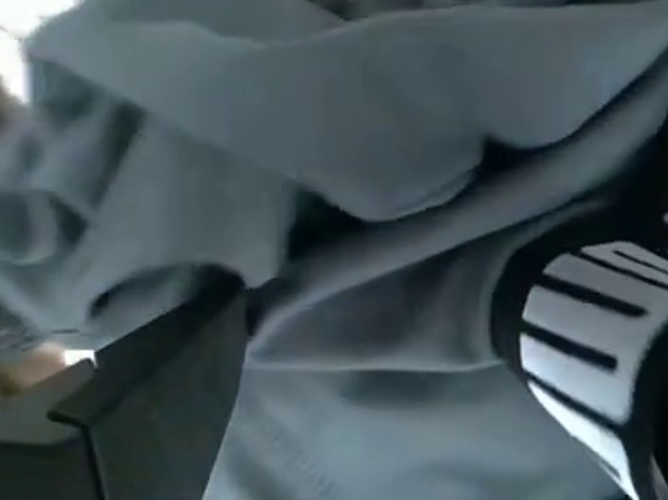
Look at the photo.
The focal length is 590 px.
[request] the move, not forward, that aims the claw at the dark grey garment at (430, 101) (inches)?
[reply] left: 0.1 inches, then up: 1.4 inches
